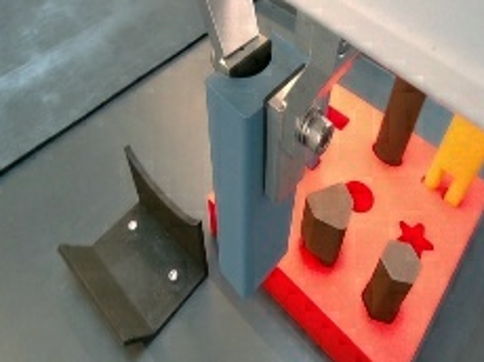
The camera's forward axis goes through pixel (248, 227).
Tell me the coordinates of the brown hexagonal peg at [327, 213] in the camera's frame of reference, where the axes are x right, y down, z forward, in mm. (69, -9, 286)
